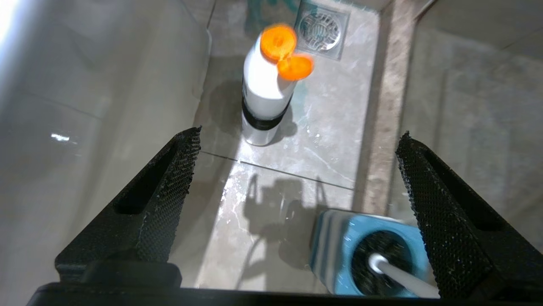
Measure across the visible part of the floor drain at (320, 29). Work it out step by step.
Real size ≈ 10.2 cm
Opposite edges: (295, 22), (345, 36)
Apparent size = √((345 - 295)² + (36 - 22)²) = 52 px
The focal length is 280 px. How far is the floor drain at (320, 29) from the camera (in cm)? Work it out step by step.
Depth = focal length × real size / apparent size = 280 × 10.2 / 52 = 54.9 cm
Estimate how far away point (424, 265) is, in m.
0.319
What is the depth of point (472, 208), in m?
0.082
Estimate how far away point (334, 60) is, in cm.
53.4
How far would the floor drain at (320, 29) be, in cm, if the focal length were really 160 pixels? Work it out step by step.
Depth = focal length × real size / apparent size = 160 × 10.2 / 52 = 31.4 cm
